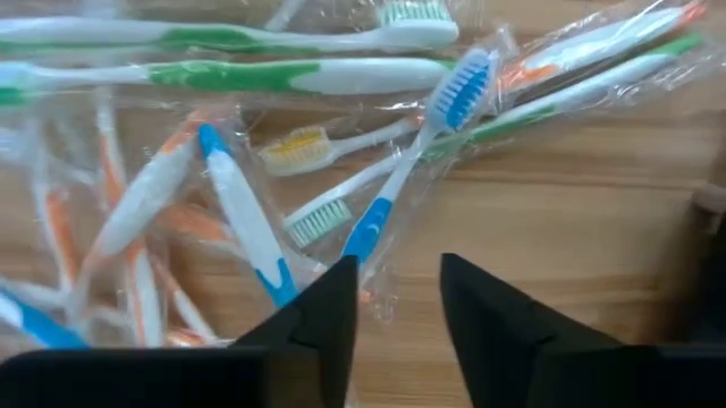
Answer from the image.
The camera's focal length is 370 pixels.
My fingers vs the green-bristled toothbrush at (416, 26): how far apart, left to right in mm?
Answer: From here, 8 millimetres to the right.
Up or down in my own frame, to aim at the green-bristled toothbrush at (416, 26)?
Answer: Camera frame says up.
